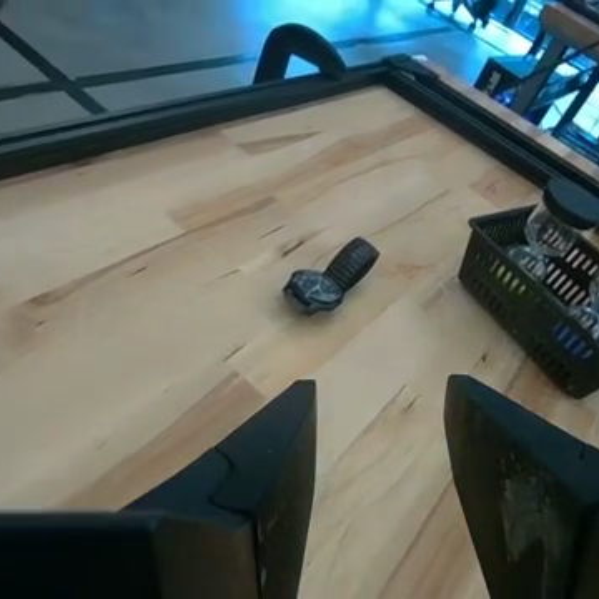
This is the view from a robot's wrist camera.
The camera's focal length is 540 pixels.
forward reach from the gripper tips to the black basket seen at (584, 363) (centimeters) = 23
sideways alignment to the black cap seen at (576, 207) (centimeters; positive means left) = -15
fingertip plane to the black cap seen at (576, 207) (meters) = 0.27
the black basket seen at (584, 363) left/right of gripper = right
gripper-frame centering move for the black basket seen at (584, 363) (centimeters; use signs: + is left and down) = (-16, 11)
